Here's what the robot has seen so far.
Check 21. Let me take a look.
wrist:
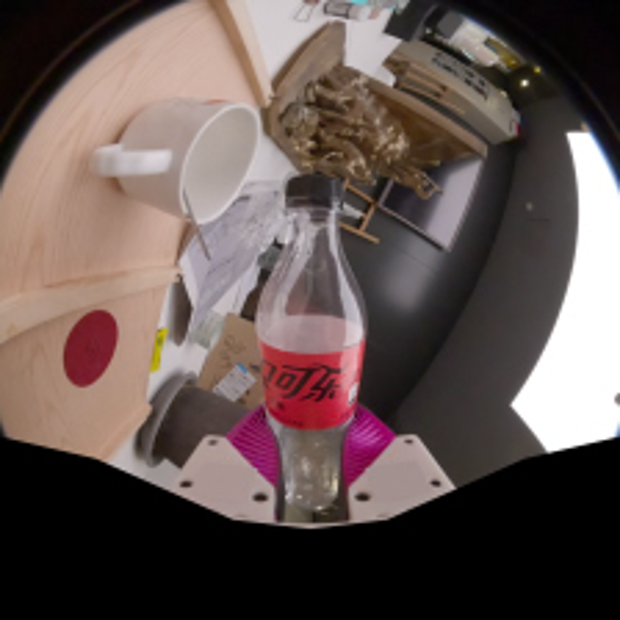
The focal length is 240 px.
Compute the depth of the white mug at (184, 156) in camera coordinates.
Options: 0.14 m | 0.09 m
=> 0.09 m
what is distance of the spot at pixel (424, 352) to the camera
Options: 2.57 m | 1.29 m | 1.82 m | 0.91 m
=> 2.57 m
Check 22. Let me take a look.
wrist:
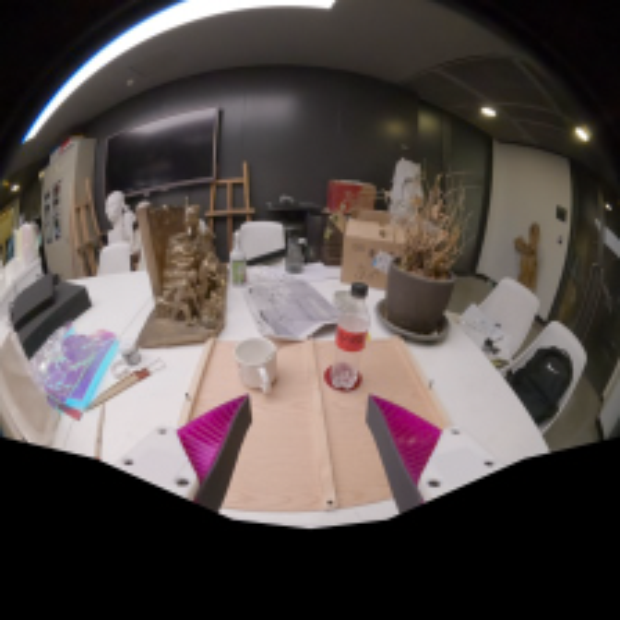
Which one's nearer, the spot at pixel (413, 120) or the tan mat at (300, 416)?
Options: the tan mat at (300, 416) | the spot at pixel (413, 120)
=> the tan mat at (300, 416)
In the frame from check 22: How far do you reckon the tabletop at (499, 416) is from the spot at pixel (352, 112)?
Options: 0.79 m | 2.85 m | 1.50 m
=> 2.85 m
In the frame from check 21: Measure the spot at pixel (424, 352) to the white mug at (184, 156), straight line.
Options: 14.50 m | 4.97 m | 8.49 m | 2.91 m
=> 2.91 m
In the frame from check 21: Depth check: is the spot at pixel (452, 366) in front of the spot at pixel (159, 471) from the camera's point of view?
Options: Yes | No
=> No
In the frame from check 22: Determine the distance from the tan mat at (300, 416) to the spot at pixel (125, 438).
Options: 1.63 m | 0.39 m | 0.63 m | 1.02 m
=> 0.39 m
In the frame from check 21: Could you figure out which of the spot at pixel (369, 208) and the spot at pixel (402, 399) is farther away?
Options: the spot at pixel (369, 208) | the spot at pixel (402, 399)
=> the spot at pixel (402, 399)
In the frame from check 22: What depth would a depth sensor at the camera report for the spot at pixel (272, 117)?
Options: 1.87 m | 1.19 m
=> 1.87 m
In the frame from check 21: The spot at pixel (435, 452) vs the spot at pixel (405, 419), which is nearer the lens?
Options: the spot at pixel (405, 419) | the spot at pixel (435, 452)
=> the spot at pixel (435, 452)
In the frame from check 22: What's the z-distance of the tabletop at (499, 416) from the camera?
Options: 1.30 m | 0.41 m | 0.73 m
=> 0.41 m
